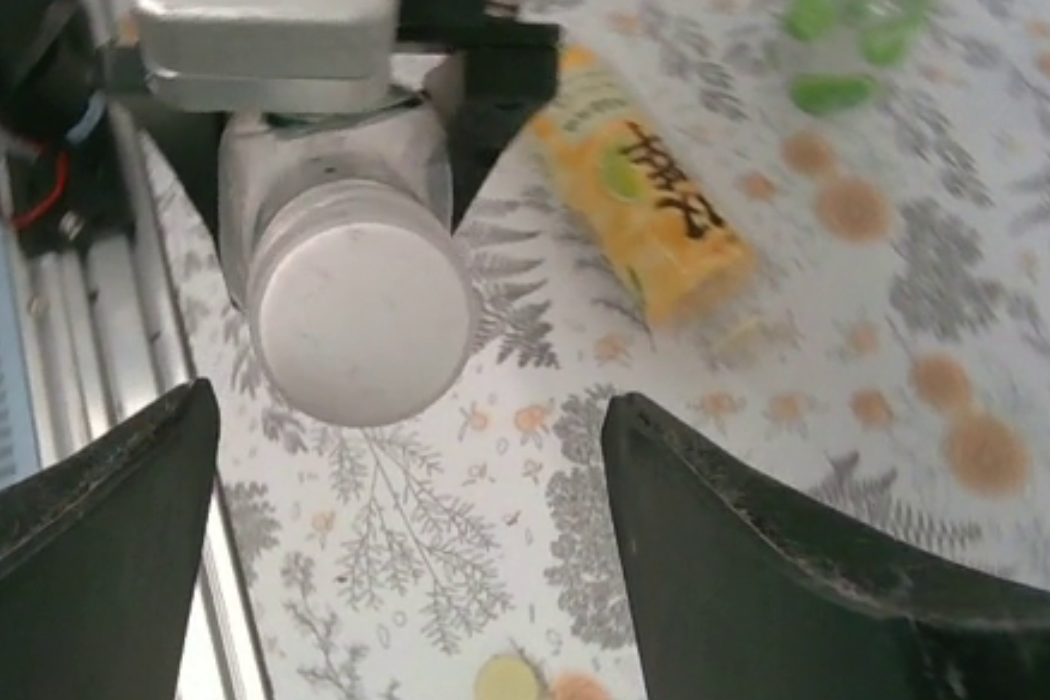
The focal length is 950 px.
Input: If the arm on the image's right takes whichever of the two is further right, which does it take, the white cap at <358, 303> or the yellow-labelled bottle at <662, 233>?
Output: The yellow-labelled bottle.
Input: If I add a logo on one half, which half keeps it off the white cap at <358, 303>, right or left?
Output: Right.
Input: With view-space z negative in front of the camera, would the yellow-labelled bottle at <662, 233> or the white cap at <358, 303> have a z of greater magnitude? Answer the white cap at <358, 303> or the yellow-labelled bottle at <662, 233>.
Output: The yellow-labelled bottle.
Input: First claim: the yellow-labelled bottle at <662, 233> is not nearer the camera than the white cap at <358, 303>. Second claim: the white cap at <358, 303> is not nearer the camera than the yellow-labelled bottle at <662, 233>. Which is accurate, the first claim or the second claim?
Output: The first claim.
